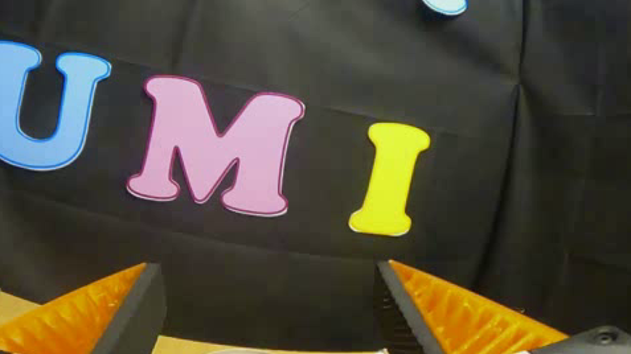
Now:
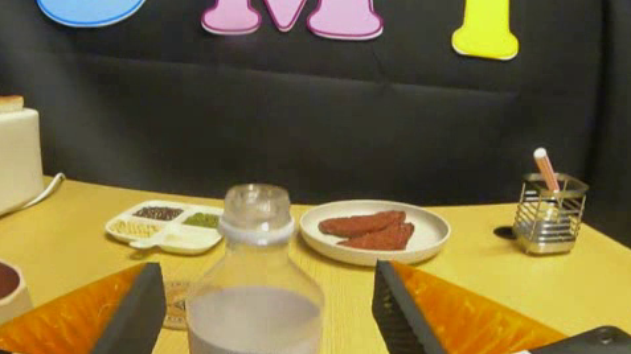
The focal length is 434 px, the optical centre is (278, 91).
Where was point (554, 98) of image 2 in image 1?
[440, 261]
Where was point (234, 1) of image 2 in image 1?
[158, 172]
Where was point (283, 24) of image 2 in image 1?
[199, 197]
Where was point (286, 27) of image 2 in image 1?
[201, 200]
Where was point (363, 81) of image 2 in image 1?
[264, 248]
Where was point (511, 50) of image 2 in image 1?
[403, 229]
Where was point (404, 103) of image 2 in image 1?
[297, 270]
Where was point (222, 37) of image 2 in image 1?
[144, 200]
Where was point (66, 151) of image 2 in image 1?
[1, 268]
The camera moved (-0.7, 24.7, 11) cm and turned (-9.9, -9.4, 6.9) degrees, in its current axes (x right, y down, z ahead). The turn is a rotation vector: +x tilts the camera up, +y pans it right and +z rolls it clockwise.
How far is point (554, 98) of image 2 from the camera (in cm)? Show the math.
Match in image 1: (440, 261)
Lens distortion: too large to triangulate
Estimated depth ≈ 77.8 cm
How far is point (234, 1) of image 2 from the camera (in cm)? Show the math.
Match in image 1: (158, 172)
Lens distortion: too large to triangulate
Estimated depth ≈ 80.2 cm
